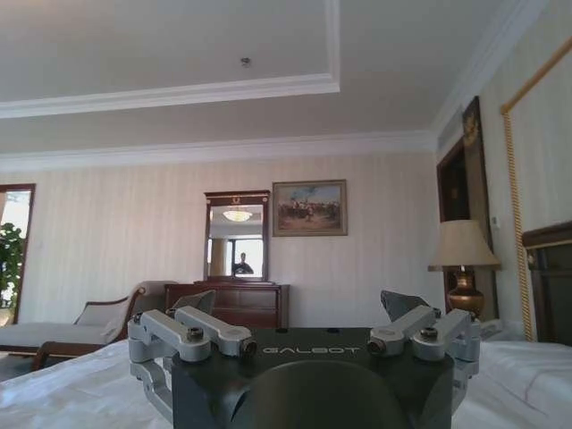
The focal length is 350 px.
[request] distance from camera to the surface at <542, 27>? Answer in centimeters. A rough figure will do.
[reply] 171 cm
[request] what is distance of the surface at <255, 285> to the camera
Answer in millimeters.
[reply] 3248 mm
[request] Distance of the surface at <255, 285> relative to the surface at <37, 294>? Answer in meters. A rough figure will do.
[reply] 2.81 m
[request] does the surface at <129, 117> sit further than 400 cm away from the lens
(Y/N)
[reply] N
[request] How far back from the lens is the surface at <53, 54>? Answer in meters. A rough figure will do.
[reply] 2.60 m
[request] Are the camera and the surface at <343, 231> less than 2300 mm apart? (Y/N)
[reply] N
